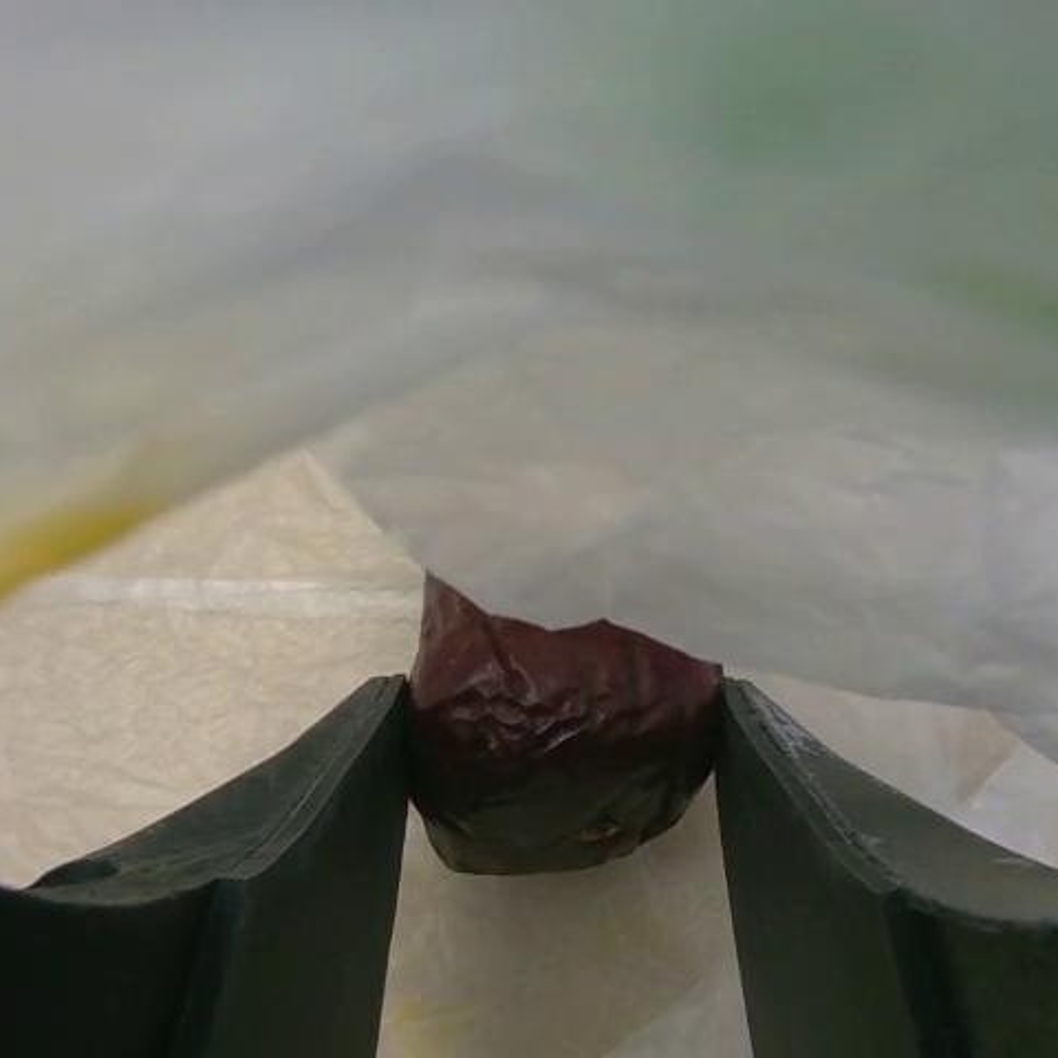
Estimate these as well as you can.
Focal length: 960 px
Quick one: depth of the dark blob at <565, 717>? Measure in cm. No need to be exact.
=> roughly 12 centimeters
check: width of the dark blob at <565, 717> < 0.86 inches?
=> no
